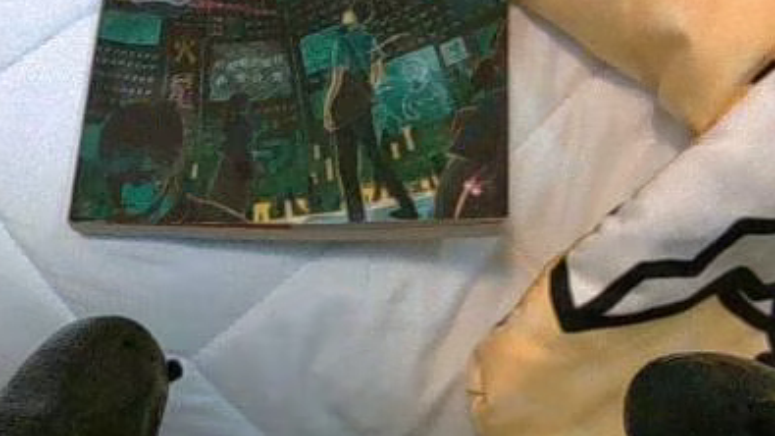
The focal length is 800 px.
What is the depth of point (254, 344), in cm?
28.7
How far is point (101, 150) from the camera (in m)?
0.27
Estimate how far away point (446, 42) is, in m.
0.26
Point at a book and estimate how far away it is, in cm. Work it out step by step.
Location: (303, 61)
Endpoints: (95, 42), (505, 42)
Size in pixels = 505 - 95 = 410 px
Actual size: about 14.2 cm
Distance = focal length * actual size / size in pixels = 800 * 14.2 / 410 = 27.7 cm
